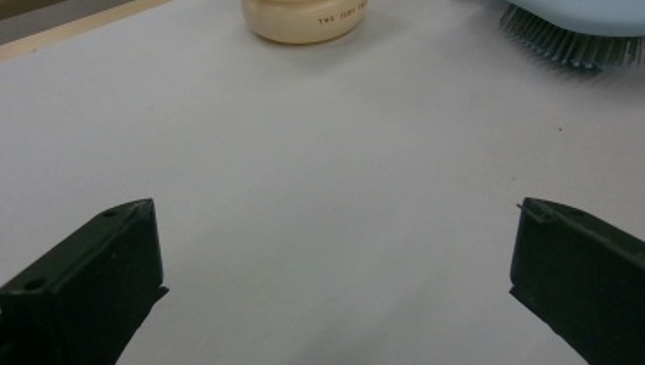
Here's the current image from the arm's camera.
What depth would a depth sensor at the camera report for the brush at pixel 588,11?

Close to 9.7 in.

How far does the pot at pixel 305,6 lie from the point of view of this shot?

The depth is 10.8 in.

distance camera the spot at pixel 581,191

Roughly 7.5 in from the viewpoint.

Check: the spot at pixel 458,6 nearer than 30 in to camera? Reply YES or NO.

YES.

